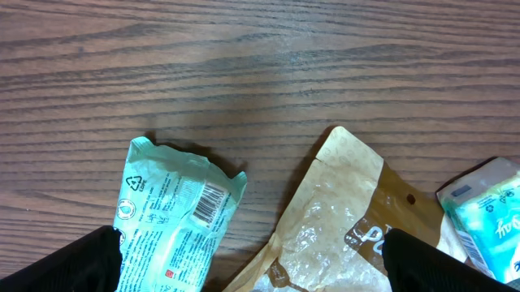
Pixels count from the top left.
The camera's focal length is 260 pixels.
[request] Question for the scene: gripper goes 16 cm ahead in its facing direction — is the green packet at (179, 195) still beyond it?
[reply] no
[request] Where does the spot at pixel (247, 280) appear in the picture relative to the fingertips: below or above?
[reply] below
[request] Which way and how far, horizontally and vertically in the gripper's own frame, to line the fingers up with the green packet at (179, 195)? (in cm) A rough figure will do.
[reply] left 5 cm; down 3 cm
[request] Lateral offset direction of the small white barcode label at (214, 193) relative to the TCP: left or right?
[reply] left
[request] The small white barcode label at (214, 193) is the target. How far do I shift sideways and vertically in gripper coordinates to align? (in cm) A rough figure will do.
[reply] left 3 cm; down 3 cm
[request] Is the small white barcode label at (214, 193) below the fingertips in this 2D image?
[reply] no
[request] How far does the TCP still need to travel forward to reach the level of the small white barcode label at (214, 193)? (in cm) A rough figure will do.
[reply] roughly 7 cm
